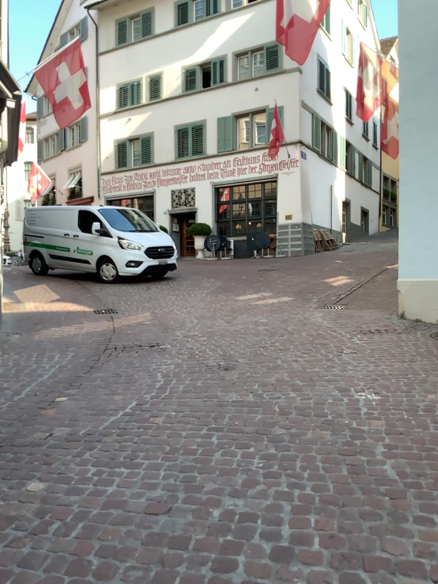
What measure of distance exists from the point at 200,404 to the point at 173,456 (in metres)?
0.80

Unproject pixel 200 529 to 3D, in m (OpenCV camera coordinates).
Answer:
(-0.08, 1.02, 2.06)

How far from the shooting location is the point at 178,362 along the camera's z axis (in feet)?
15.1

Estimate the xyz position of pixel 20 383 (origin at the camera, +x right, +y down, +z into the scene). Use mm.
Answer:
(-1721, 802, 4148)

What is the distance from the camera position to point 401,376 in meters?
3.88

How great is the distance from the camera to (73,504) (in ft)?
7.59

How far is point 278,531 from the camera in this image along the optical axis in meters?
2.01

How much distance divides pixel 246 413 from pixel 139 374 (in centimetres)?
136

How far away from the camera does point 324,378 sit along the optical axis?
154 inches

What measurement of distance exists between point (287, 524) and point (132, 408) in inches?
67.9

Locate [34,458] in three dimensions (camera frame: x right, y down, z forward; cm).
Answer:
(-109, 99, 283)

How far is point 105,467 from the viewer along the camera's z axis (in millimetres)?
2654

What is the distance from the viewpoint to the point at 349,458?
8.48 feet

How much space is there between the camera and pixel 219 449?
2777 millimetres

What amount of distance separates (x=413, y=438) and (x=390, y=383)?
0.97 m

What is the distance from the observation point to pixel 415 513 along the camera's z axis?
6.84 feet
